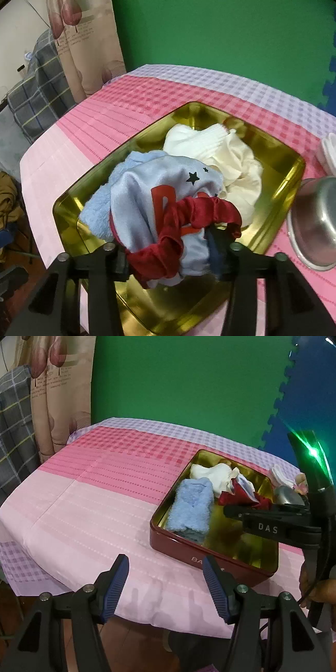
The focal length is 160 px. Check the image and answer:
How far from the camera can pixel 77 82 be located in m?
0.507

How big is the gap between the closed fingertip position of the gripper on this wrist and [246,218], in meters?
0.069

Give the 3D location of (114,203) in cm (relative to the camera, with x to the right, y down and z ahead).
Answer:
(-3.1, 2.0, 8.7)

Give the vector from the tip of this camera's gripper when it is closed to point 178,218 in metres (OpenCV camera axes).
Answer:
(0.002, -0.015, -0.040)

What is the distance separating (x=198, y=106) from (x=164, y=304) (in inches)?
9.72

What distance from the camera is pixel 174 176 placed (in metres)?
0.096

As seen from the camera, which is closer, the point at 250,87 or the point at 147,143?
the point at 147,143

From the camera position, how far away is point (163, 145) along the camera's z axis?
0.724 feet

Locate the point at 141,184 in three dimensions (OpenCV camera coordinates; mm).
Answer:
(-15, 9, 89)

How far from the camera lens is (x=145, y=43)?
0.494 metres

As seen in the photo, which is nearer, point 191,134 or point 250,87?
point 191,134

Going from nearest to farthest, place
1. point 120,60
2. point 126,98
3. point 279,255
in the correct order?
point 279,255
point 126,98
point 120,60

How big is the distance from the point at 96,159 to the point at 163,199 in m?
0.200

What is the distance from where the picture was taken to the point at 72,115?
15.28 inches

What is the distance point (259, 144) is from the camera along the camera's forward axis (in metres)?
0.175

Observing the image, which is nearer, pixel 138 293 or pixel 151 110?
pixel 138 293

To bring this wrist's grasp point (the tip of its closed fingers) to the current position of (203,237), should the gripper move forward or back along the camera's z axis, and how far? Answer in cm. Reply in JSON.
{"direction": "back", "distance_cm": 3.9}

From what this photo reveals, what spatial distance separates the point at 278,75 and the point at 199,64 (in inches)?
9.97

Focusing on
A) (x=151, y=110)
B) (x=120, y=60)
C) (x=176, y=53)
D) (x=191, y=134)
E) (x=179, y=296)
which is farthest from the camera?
(x=120, y=60)

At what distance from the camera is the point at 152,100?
0.334 m

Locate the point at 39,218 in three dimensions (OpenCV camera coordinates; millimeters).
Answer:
(-217, 80, 195)

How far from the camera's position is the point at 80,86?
52.7 cm

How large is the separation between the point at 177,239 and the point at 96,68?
69.6 cm

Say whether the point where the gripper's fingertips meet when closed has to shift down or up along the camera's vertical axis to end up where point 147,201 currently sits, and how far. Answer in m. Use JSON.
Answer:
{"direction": "up", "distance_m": 0.024}

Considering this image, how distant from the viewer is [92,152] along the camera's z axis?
263 millimetres

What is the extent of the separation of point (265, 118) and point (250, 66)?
0.701ft

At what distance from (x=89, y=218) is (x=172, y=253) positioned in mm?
108
